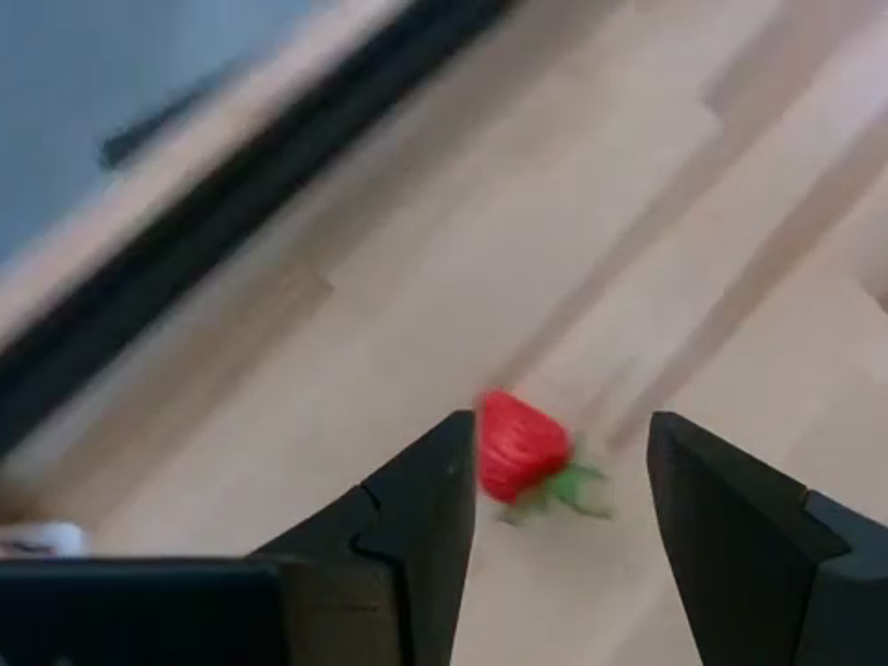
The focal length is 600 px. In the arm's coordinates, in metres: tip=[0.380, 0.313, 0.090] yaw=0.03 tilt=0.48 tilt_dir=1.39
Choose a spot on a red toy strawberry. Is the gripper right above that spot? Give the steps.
Red toy strawberry: at (530, 470)
Going straight down, the gripper lands at: (523, 429)
Error right in the picture ≈ 0.002 m
Error up in the picture ≈ -0.013 m
Picture right, in the arm's axes = (cos(yaw), sin(yaw)) = (cos(0.03), sin(0.03)) = (1.000, 0.030)
Picture up, in the arm's axes = (-sin(yaw), cos(yaw)) = (-0.030, 1.000)
Move = error right × picture right + error up × picture up = 0.002 × (1.000, 0.030) + (-0.013) × (-0.030, 1.000) = (0.002, -0.013) m
Target = tip + move = (0.380, 0.313) + (0.002, -0.013) = (0.382, 0.300) m
Length of the move = √(0.002² + (-0.013)²) = 0.013 m
Lined up (within 0.02 m)? 0.013 < 0.02, so yes
